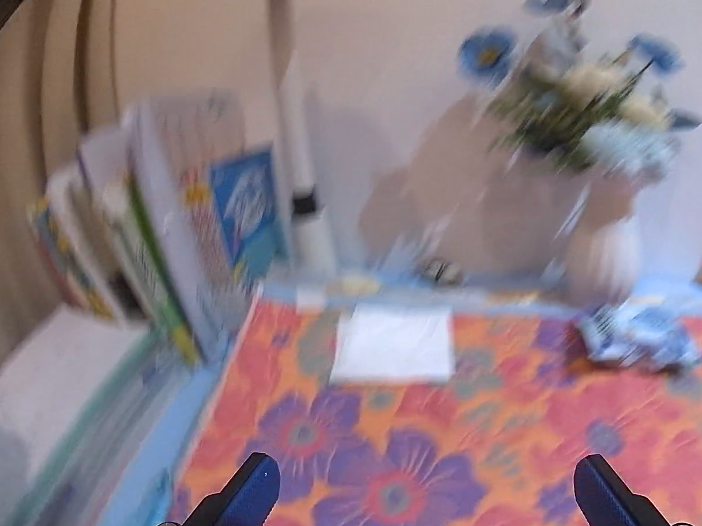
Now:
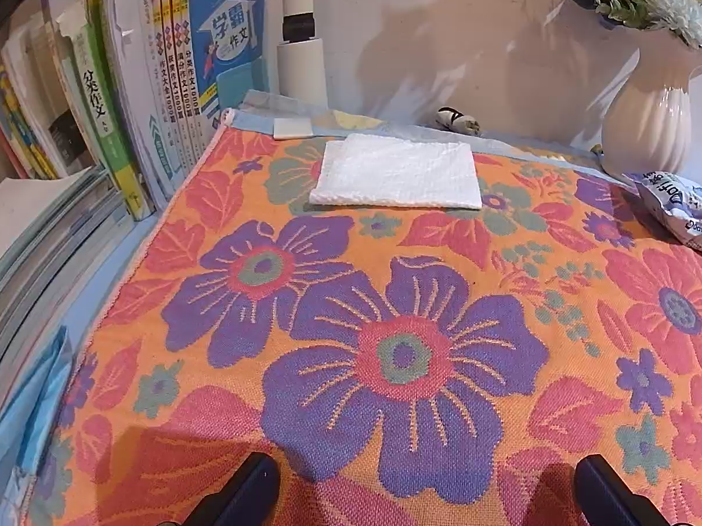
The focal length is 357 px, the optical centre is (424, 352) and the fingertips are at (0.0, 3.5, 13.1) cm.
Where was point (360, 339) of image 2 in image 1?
[369, 487]
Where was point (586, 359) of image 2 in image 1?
[515, 491]
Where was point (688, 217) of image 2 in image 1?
[621, 353]
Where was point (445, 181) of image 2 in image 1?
[427, 354]
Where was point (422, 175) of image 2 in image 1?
[410, 350]
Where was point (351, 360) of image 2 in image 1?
[364, 500]
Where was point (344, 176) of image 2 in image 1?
[354, 354]
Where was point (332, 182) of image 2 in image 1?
[345, 360]
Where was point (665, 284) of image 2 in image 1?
[595, 417]
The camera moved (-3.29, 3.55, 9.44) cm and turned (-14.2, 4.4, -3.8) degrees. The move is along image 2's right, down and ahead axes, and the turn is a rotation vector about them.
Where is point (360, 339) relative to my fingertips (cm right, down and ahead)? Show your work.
Same point in image 1: (369, 487)
Lens distortion: too large to triangulate
Estimated depth: about 14.4 cm
Right of the camera = (x - centre x) * depth / focal length = (360 - 424) * 14.4 / 357 = -2.6 cm
Down from the camera = (y - centre y) * depth / focal length = (339 - 352) * 14.4 / 357 = -0.5 cm
Offset = (right, down, depth) - fingertips = (-2.6, -0.5, 14.4) - (0.0, 3.5, 13.1) = (-2.6, -4.0, 1.3) cm
Is that point where the fingertips would close? no
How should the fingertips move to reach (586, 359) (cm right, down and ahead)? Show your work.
Same point in image 1: (515, 491)
Lens distortion: small
With the camera's turn undone = (515, 491) rotated by (14.2, -4.4, 3.8) degrees = (476, 399)
Disparity in x = 476 - 586 = -110 px
Pixels from centre = 476 - 424 = 52 px
Depth = (focal length * move right - pixels from centre * move ahead) / disparity = (357 * (-3.29) - 52 * 9.44) / (-110) = (-1174.53 - 490.88) / (-110) = -1665.41 / (-110) = 15.1 cm
Right of the camera: about 7.4 cm
Down from the camera: about 0.3 cm
Offset = (right, down, depth) - fingertips = (7.4, 0.3, 15.1) - (0.0, 3.5, 13.1) = (7.4, -3.2, 2.0) cm
Is that point where the fingertips would close? no
